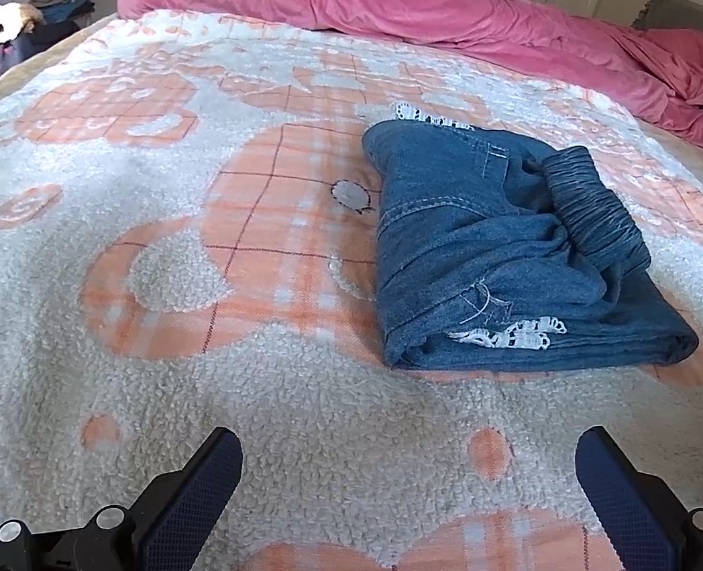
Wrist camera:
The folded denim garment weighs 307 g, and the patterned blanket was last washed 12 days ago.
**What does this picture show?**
A folded blue denim garment with white lace trim lies on a fluffy white and orange patterned blanket, with your gripper's fingers in the foreground.

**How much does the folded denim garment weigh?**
The folded denim garment weighs 307 g.

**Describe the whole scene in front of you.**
A fleecy white blanket with orange plaid shapes is spread out in front of you, and a folded piece of blue denim clothing with white lace sits on its right side. Rumpled pink fabric lies behind it, and some dark items are visible in the far left corner. The two dark fingers of your gripper are open at the bottom of the view.

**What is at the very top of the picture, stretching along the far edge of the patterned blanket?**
Crumpled pink fabric, like bedding

**Compare the depth of the spot at pixel (263, 519) and the pink duvet at (441, 7). Which is farther?**
pink duvet at (441, 7)

